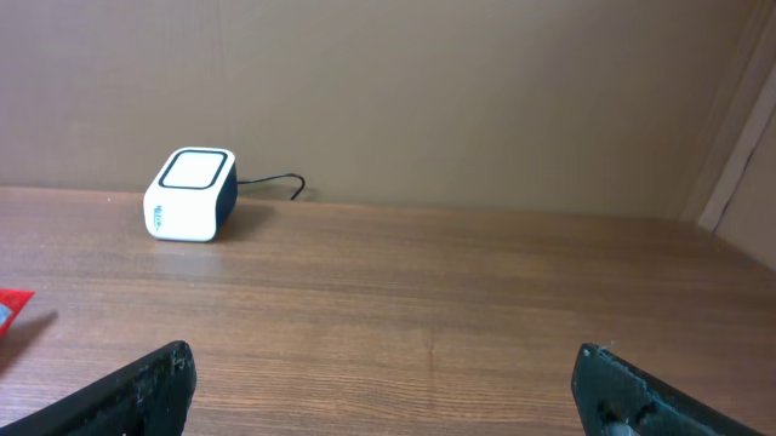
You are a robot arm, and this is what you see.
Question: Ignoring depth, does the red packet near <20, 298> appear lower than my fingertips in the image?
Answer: no

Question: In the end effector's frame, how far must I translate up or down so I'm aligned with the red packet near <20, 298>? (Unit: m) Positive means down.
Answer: 0.135

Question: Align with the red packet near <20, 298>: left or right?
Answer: left

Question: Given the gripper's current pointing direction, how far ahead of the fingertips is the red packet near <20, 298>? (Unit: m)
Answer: 0.205

